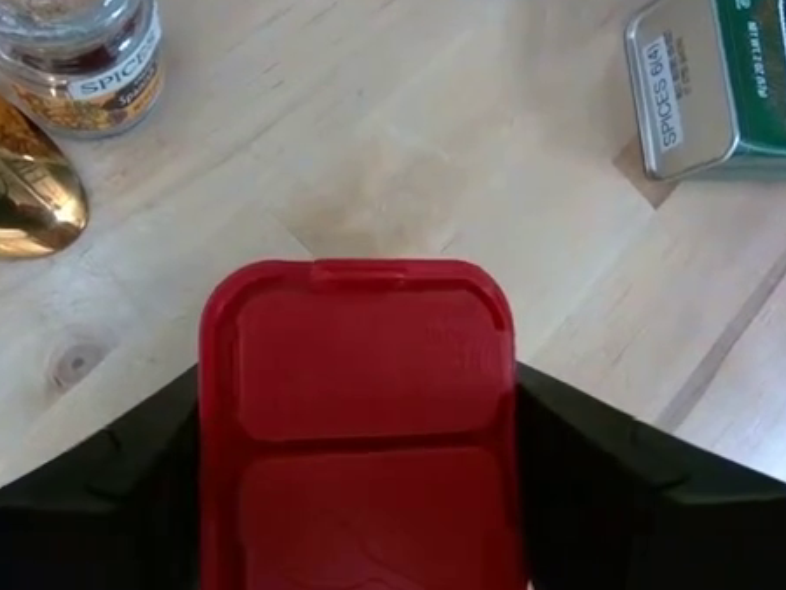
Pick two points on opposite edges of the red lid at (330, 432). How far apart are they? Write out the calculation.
Actual span ≈ 4.4 cm
Opposite edges: (201, 432), (512, 432)
Span in the image = 512 - 201 = 311 px
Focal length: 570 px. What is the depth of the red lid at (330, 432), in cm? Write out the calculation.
Distance from the camera = focal length × actual span / span in the image = 570 × 4.4 / 311 = 8.1 cm
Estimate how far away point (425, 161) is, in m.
0.176
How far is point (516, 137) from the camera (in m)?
0.182
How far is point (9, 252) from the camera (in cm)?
14.6
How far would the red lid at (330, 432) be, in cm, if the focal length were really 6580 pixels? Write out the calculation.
Distance from the camera = focal length × actual span / span in the image = 6580 × 4.4 / 311 = 93.1 cm
